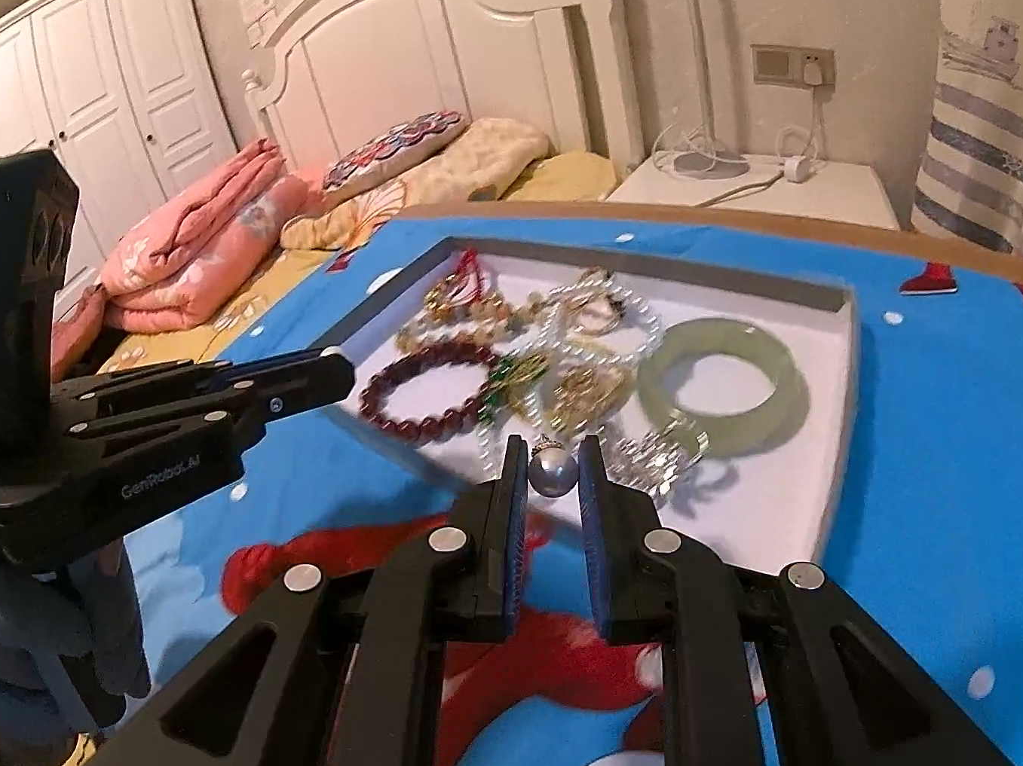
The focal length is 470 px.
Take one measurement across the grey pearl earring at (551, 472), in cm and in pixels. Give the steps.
Real size ~ 1.6 cm
Endpoints: (544, 496), (561, 444)
Size in the image = sqrt((561 - 544)**2 + (496 - 444)**2) = 55 px
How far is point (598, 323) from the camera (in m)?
0.277
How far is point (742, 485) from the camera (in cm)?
17.5
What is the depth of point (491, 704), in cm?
12.5
